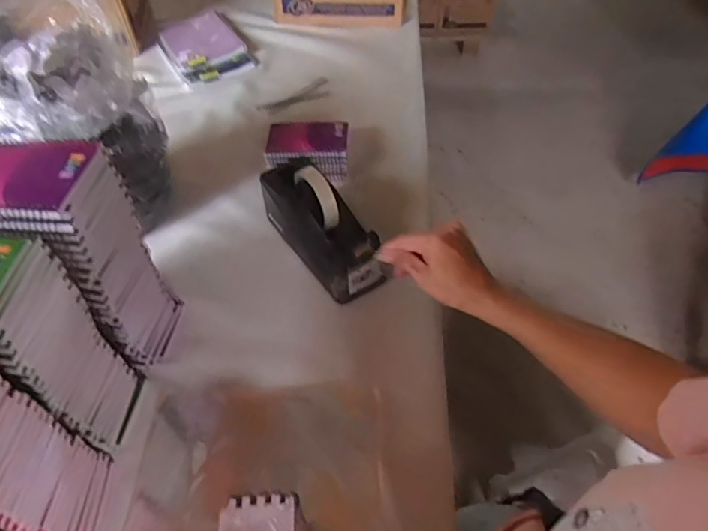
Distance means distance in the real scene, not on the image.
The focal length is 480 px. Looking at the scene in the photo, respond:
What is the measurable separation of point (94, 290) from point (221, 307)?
194 mm

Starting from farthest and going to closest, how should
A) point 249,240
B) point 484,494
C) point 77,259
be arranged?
1. point 484,494
2. point 249,240
3. point 77,259

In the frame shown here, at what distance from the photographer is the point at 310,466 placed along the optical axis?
49.8cm

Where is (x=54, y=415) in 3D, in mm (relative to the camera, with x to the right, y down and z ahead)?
(-271, 136, 417)

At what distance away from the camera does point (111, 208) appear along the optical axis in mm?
464

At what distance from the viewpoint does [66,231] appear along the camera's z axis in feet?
1.28

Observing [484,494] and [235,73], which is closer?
[235,73]

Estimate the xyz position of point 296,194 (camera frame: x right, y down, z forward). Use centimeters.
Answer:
(-7.6, -9.3, 63.1)

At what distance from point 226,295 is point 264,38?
27.35 inches

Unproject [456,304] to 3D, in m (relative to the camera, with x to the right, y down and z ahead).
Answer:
(0.097, 0.038, 0.470)

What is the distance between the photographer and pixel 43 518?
39.4 cm

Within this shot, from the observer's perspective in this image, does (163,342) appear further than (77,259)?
Yes

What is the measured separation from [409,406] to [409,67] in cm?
70.9

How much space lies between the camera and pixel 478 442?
1.29 m

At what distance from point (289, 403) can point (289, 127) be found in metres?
0.44

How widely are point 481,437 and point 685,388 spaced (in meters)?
1.01

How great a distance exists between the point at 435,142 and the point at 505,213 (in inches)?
16.62

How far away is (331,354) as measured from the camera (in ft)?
1.90

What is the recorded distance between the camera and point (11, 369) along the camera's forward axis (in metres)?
0.36

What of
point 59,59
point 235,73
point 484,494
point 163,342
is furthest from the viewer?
point 484,494

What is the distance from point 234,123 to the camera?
0.88 m

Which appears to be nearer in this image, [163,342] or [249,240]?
[163,342]

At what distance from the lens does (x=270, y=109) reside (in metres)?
0.90
